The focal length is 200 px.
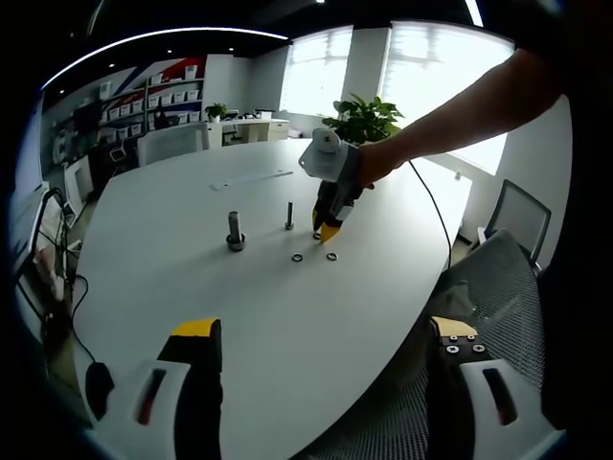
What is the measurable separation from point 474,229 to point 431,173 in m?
1.423

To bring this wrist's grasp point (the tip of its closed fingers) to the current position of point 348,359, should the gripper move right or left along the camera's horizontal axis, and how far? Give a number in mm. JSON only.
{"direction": "right", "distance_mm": 33}

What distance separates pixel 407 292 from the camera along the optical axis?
0.314 metres

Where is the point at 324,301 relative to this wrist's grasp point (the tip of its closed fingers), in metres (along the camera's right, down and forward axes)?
(0.005, 0.039, 0.168)

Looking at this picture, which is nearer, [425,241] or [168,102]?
[425,241]

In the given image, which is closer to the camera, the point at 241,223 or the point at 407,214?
the point at 241,223

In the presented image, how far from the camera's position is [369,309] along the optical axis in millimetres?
281

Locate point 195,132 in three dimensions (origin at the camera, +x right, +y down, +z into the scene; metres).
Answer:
(-0.695, -0.577, 0.893)

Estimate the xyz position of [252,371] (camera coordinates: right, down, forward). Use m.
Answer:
(-0.074, 0.155, 0.182)

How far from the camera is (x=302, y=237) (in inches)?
15.89

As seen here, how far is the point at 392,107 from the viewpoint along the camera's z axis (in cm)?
79.8

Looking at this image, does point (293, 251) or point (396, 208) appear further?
point (396, 208)

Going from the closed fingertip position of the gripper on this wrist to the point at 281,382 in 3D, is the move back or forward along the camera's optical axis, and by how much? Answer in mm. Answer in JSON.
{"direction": "forward", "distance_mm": 62}

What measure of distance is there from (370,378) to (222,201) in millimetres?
498

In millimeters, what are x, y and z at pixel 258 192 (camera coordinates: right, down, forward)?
(-172, -121, 554)

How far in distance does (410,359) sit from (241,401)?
212 mm

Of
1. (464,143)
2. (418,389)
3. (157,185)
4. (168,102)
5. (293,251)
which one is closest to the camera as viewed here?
(418,389)

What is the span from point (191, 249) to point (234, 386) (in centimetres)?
25.8

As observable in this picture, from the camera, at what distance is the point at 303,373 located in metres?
0.192

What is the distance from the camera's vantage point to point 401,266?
368mm

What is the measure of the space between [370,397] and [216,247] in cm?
33.9

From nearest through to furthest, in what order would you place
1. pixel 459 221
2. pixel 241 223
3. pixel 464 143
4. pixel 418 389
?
pixel 418 389, pixel 464 143, pixel 241 223, pixel 459 221

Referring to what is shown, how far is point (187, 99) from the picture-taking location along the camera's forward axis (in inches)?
130.70

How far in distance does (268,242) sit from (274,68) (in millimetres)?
5302

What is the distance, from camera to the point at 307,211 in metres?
0.494

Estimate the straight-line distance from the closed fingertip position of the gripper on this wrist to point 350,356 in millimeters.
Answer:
140

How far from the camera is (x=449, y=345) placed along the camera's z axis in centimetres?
7.0
